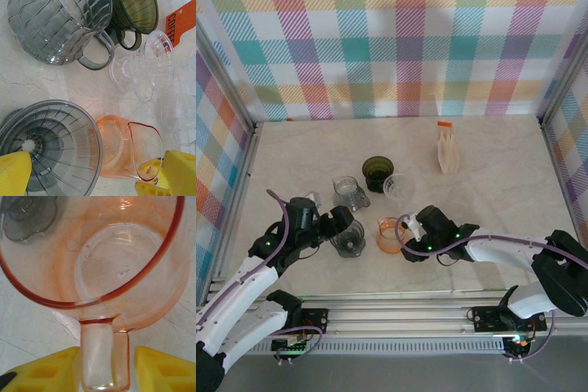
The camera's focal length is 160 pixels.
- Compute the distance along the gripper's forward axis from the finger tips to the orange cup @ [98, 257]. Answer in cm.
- About 7.9 centimeters
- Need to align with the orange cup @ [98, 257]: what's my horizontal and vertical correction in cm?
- Left 0.7 centimeters / up 3.8 centimeters
